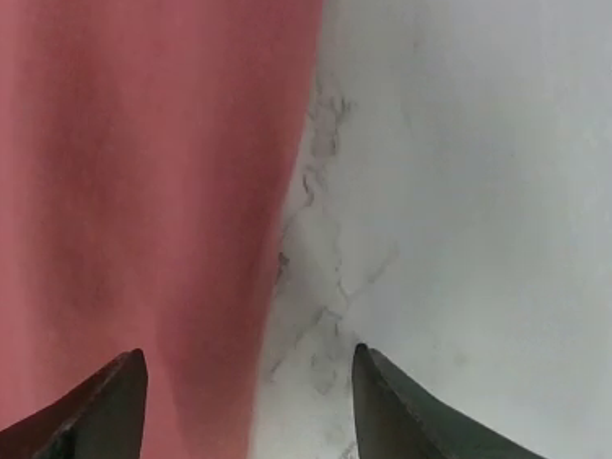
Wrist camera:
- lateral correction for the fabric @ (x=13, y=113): Left
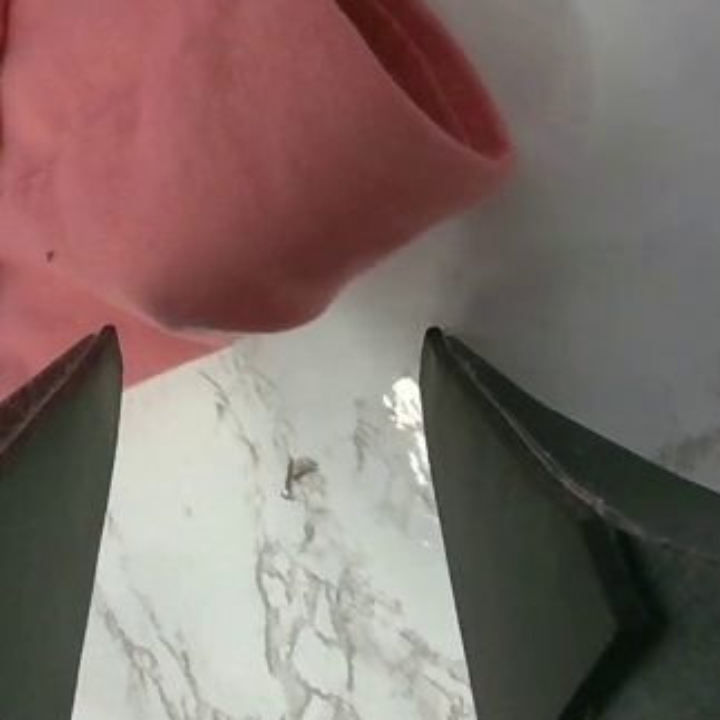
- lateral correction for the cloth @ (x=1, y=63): Left
